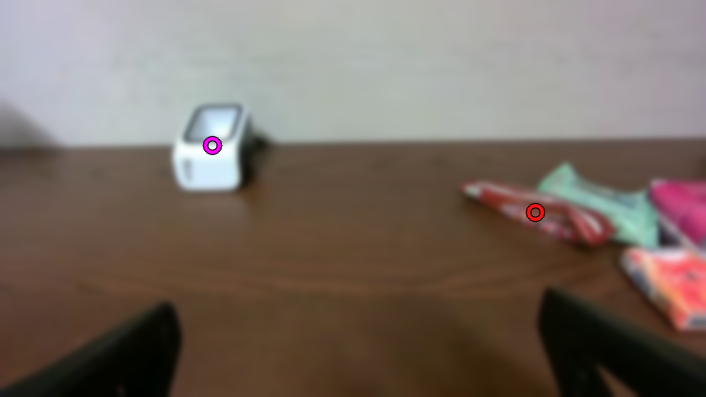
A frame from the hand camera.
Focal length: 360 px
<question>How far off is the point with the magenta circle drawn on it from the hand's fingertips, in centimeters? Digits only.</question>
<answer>41.2</answer>
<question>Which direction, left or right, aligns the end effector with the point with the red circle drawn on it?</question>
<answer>right</answer>
